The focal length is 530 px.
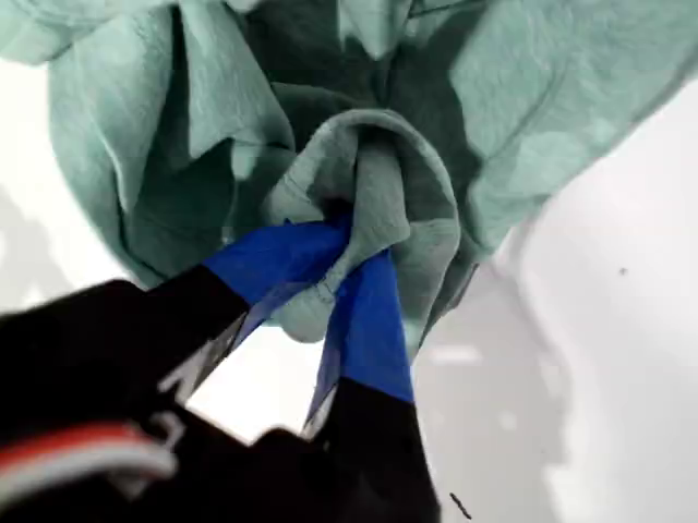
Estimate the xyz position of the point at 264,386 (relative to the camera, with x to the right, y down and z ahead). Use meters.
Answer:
(-0.046, 0.070, 0.303)

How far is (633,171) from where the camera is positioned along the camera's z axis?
18.9 centimetres

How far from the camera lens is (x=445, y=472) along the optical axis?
282 mm

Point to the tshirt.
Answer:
[522, 141]

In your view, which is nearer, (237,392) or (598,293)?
(598,293)

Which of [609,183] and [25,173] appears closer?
[609,183]

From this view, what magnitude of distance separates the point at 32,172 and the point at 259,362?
0.163 meters

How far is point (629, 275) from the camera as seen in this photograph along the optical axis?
0.206 metres

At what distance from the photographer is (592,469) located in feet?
0.817

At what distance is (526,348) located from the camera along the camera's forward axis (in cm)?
23.5

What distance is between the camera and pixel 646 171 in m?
0.187

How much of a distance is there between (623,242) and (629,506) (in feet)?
0.435

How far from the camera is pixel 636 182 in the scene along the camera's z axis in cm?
19.0

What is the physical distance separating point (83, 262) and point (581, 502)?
295mm

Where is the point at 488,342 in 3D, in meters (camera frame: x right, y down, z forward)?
(0.064, 0.036, 0.241)

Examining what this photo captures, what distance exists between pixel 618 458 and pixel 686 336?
0.069 metres

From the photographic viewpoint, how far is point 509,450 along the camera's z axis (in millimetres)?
261
